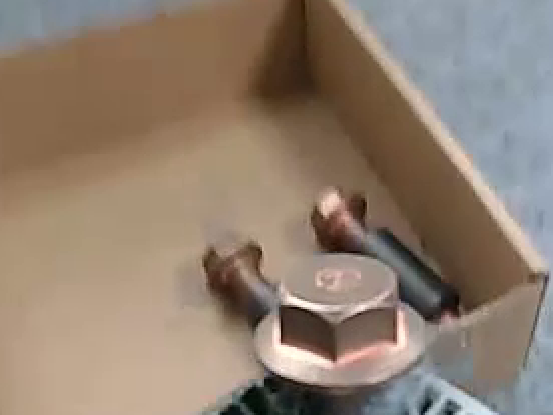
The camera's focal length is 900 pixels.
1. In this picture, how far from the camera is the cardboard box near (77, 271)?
Looks like 30.9 cm.
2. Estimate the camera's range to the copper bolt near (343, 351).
Estimated at 11.0 cm.
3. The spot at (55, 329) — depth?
Roughly 29.5 cm from the viewpoint.
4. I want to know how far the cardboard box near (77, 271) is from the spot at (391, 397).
Somewhere around 21.3 cm.
